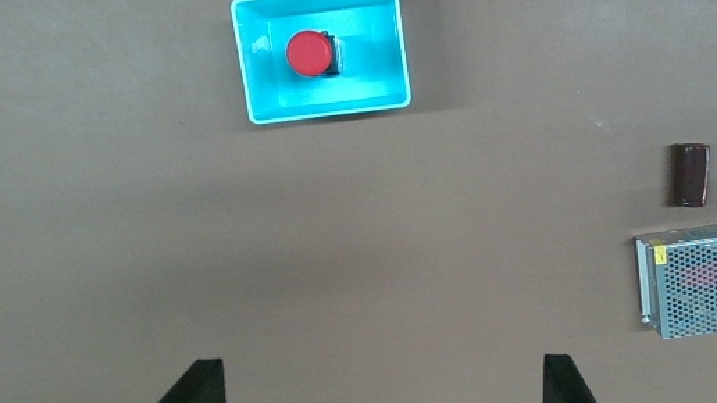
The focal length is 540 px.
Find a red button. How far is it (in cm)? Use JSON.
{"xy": [310, 47], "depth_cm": 45.3}
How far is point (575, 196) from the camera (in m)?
0.551
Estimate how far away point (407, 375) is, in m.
0.586
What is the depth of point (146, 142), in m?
0.548
